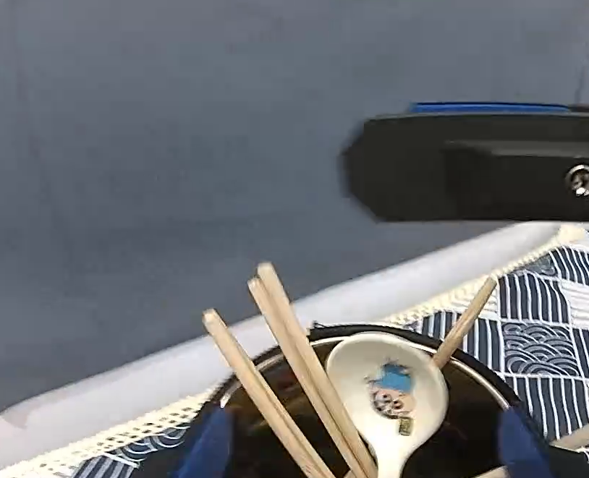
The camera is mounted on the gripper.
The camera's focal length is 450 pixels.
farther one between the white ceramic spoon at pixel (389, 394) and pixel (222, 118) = pixel (222, 118)
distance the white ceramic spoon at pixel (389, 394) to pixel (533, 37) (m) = 0.419
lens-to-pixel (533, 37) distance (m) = 0.383
